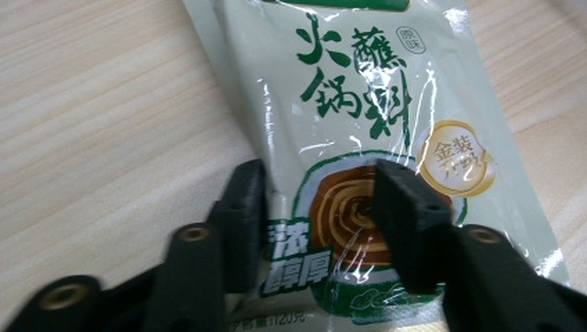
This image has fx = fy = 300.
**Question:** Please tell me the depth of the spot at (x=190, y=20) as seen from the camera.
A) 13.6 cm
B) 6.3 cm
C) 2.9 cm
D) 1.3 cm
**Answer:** A

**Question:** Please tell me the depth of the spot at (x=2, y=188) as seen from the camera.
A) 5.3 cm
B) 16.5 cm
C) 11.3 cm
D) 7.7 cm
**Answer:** C

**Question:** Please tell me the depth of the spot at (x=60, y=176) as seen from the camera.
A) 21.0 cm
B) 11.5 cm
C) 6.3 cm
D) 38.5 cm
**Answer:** B

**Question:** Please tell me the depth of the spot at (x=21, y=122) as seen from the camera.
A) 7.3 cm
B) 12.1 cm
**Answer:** B

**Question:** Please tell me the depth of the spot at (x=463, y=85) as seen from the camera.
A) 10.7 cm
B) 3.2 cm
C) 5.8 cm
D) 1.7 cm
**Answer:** A

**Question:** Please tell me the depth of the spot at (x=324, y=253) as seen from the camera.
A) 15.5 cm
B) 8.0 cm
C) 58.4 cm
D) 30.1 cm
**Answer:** B

